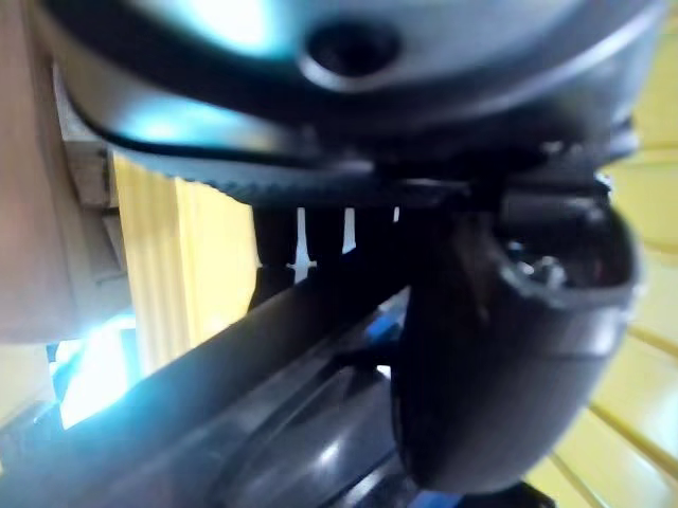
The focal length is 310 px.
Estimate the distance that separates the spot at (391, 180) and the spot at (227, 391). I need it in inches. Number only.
2.0

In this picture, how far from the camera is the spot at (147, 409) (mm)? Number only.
62

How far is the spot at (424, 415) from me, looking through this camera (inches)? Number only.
2.5

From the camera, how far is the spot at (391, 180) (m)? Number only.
0.052

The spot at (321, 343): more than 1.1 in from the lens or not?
Yes.

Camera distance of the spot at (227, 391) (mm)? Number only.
64

